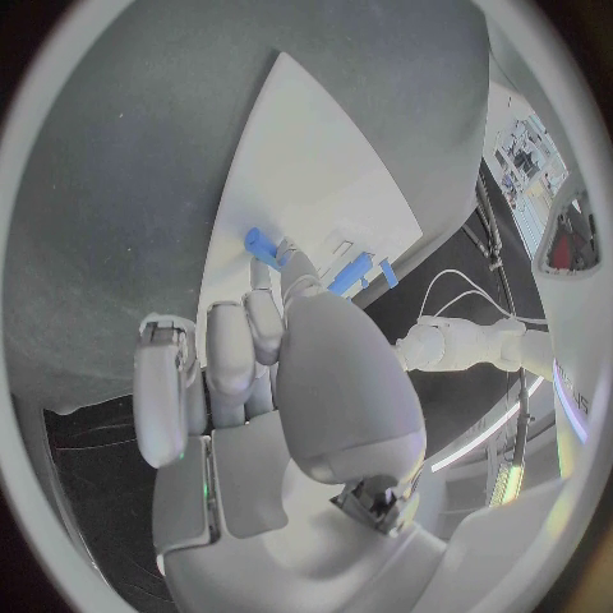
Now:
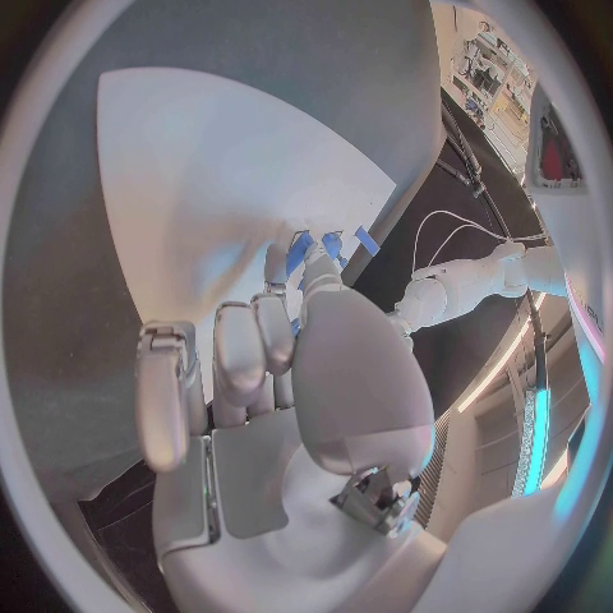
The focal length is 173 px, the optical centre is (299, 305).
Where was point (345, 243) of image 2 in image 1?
[373, 267]
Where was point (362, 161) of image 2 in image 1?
[404, 205]
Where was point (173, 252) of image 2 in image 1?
[268, 209]
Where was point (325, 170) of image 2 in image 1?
[378, 202]
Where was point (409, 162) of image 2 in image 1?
[438, 218]
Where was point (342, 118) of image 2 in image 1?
[402, 170]
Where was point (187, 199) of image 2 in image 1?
[296, 178]
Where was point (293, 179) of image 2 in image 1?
[358, 199]
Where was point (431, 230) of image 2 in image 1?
[443, 285]
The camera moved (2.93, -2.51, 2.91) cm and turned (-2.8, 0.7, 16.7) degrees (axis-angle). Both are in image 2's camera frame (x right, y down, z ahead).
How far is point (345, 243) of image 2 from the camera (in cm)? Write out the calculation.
In image 1: (373, 267)
Lens distortion: too large to triangulate
Depth ≈ 26.9 cm
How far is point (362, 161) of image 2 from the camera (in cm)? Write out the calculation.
In image 1: (404, 205)
Lens distortion: too large to triangulate
Depth ≈ 14.2 cm
